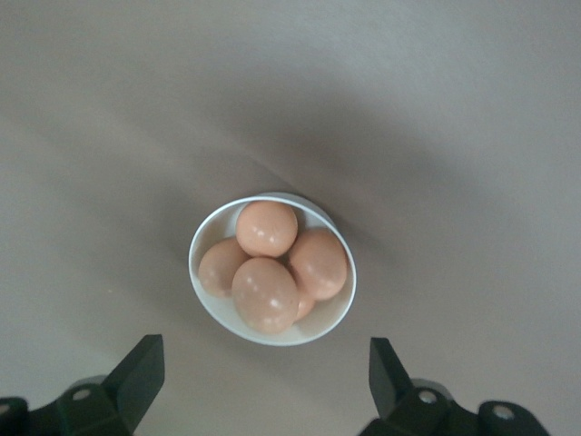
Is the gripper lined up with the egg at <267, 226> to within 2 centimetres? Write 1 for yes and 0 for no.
0
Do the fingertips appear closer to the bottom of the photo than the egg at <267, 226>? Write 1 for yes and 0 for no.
1
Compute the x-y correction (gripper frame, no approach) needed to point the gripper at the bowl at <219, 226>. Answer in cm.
left 4.2 / up 4.4
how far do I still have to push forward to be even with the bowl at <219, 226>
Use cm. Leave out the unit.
9.8
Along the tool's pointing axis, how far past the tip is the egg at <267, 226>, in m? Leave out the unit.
0.069
